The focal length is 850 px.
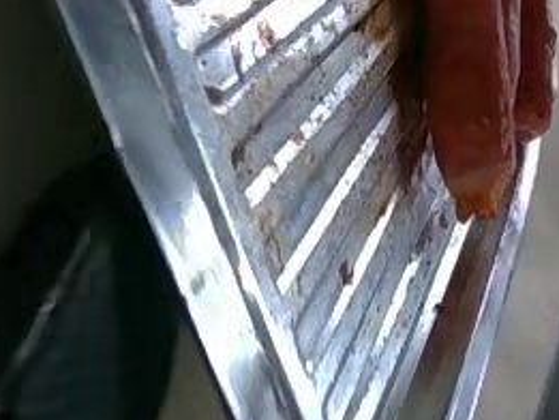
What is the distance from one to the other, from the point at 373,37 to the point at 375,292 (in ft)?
0.138

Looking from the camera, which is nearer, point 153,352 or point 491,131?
point 153,352

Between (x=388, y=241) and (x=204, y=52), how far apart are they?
0.194 feet

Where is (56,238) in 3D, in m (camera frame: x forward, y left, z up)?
(0.073, 0.018, -0.002)

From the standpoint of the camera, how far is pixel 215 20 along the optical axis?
3.94 inches

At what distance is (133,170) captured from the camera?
7.1 cm

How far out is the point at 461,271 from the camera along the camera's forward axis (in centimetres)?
17.4

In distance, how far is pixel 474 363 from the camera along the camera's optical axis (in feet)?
0.550

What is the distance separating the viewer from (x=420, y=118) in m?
0.156

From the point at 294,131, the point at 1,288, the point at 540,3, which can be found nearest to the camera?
the point at 1,288

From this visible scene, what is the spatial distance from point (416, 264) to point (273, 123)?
55 millimetres

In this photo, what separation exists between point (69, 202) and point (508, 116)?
9.3cm

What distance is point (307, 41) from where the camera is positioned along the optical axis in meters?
0.121

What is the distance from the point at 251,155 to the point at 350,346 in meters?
0.038

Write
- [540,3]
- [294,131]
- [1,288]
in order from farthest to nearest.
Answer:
[540,3] → [294,131] → [1,288]

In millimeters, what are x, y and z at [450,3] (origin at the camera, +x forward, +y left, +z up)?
(145, -30, 37)

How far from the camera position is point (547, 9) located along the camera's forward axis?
0.185m

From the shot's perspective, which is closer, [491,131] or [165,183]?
[165,183]

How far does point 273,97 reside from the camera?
0.366 feet

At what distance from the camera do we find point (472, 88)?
144 mm

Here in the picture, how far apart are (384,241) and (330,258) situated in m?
0.016

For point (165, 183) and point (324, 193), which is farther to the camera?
point (324, 193)

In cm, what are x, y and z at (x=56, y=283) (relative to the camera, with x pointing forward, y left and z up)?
(6.9, 1.6, -0.5)
